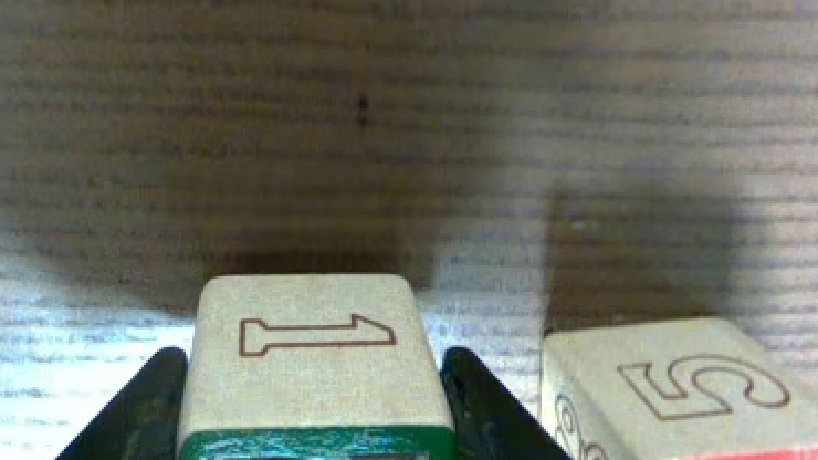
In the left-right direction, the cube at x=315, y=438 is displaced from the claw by 0.1 inches right.
